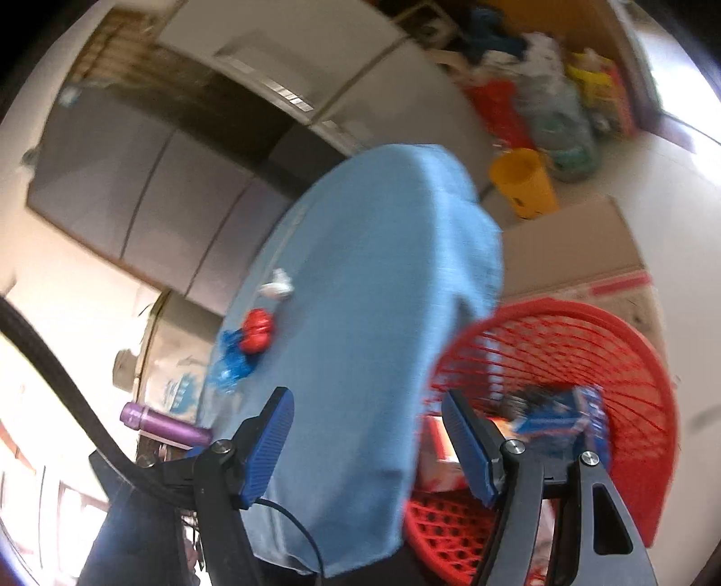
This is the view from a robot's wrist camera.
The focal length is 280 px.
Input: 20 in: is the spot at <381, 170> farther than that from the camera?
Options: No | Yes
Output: No
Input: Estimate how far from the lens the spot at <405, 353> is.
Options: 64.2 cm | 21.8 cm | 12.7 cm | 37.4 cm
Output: 21.8 cm
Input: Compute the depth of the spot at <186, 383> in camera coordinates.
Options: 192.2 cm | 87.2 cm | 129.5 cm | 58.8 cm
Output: 129.5 cm
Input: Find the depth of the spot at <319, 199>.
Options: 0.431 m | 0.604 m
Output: 0.604 m
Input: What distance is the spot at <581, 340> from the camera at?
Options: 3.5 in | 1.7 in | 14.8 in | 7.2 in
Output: 7.2 in
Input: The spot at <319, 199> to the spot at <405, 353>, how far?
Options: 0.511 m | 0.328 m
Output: 0.511 m
